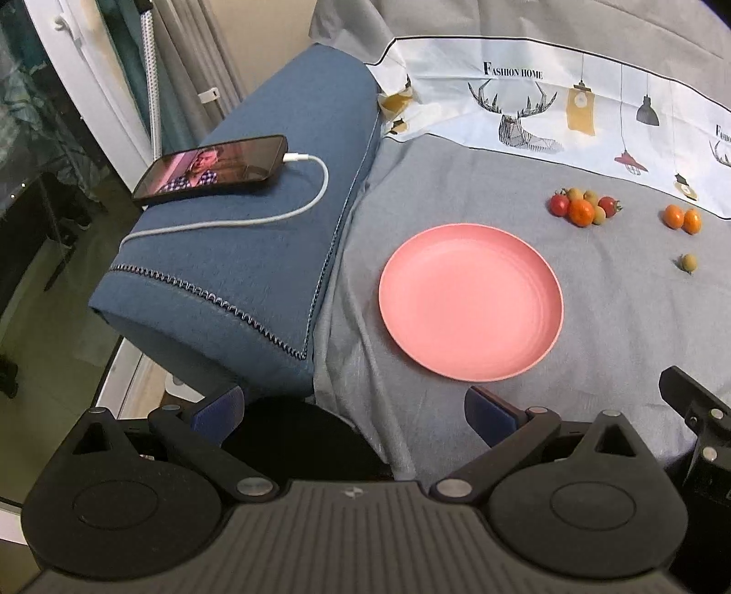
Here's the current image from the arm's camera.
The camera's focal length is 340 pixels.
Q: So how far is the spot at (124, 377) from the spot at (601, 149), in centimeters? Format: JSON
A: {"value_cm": 135.0}
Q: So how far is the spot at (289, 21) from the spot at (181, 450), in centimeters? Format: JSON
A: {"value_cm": 100.4}
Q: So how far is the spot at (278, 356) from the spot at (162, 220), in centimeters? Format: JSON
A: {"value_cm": 16.2}
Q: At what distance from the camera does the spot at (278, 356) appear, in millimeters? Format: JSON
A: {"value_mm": 269}
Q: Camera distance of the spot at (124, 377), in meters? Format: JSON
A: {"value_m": 0.862}
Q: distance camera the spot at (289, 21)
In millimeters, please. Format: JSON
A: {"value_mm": 663}
